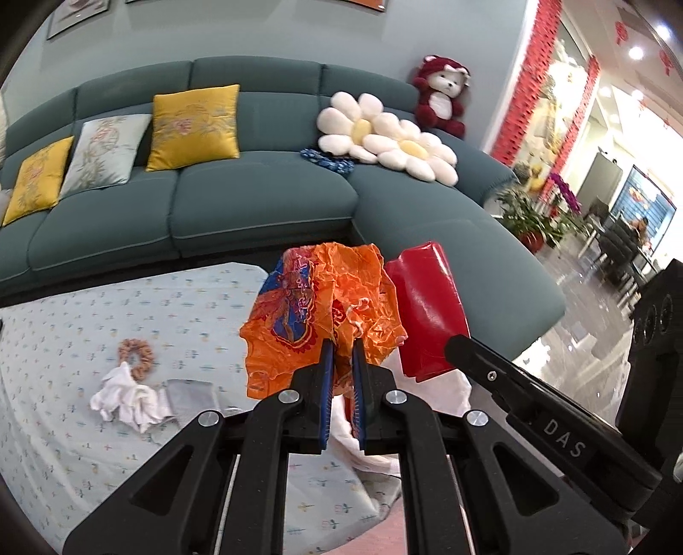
[request] How far from the camera would you say pixel (377, 156) is? Answer in cm.
[reply] Roughly 122.7 centimetres.
[request] Report the depth value at pixel (324, 429). Answer in cm.
[reply] Roughly 6.9 centimetres.
[request] So which is further, pixel (342, 125) or pixel (162, 105)?
[reply] Pixel (342, 125).
[request] For this image, determine the depth of pixel (489, 90). Answer in cm.
[reply] Roughly 121.8 centimetres.
[request] what is distance between pixel (489, 90) and pixel (377, 156)
Answer in cm.
[reply] Roughly 102.8 centimetres.
[request] Distance of pixel (310, 297) from the lens? Answer in cm.
[reply] Roughly 12.9 centimetres.
[request] So how far away from us is pixel (133, 203) in this picture? Answer in cm.
[reply] Roughly 68.6 centimetres.
[request] Please compute the straight-line distance between pixel (342, 125) and pixel (324, 429). Answer in cm.
[reply] Roughly 143.3 centimetres.
